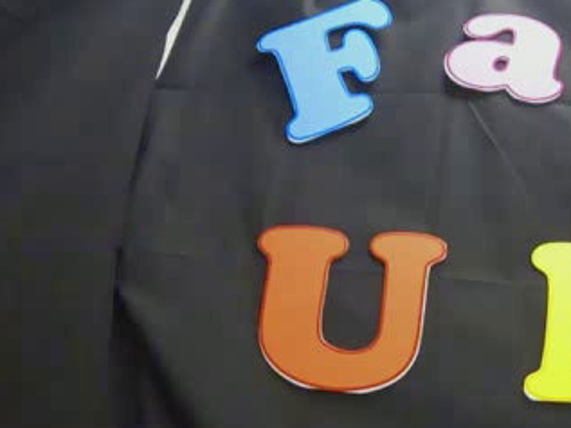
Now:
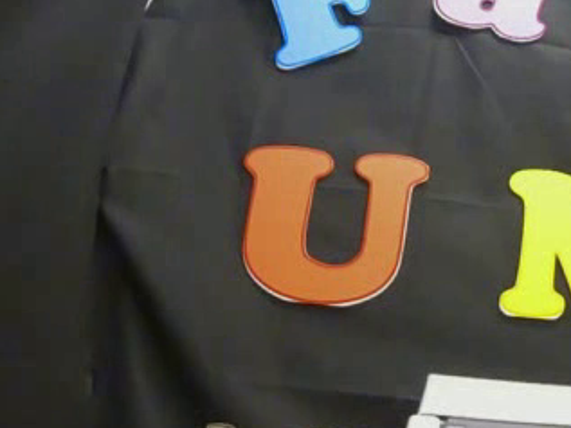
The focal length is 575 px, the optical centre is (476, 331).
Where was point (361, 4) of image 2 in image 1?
[370, 70]
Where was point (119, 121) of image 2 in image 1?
[133, 199]
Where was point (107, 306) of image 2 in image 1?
[125, 387]
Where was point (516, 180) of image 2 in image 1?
[538, 255]
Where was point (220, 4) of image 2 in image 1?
[230, 73]
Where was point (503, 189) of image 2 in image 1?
[525, 265]
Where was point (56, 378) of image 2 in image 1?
out of view
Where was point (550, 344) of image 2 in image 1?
out of view
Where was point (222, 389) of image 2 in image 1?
out of view
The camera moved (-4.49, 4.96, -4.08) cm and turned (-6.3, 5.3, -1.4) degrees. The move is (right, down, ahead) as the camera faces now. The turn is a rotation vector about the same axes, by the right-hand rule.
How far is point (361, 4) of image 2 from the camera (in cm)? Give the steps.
Same point in image 1: (370, 70)
Lens distortion: too large to triangulate
Estimated depth ≈ 89.9 cm
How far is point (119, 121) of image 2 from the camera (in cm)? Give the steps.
Same point in image 1: (133, 199)
Lens distortion: too large to triangulate
Estimated depth ≈ 80.3 cm
